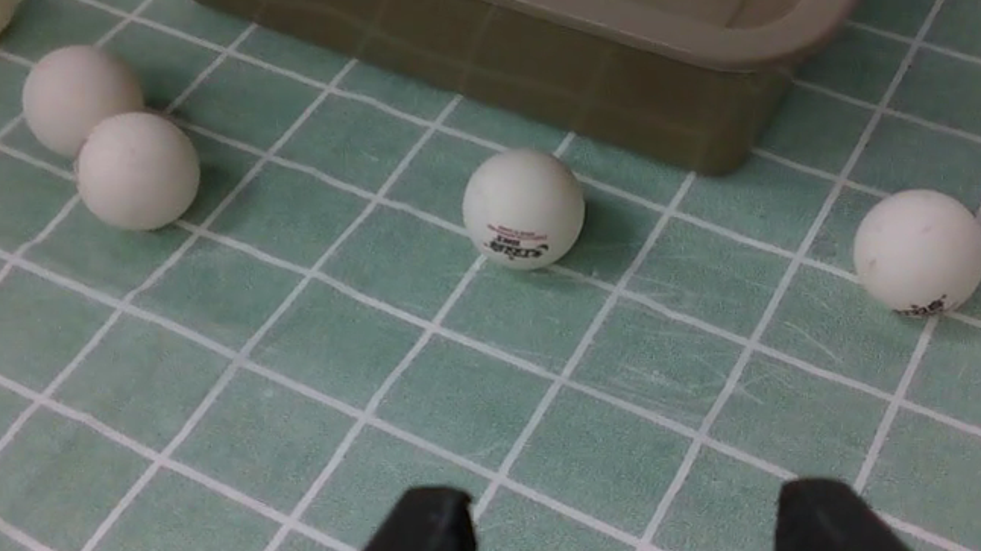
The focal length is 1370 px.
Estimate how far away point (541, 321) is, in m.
0.453
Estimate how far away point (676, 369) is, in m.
0.437
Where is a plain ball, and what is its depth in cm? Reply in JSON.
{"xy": [138, 172], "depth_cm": 46.4}
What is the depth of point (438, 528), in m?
0.104
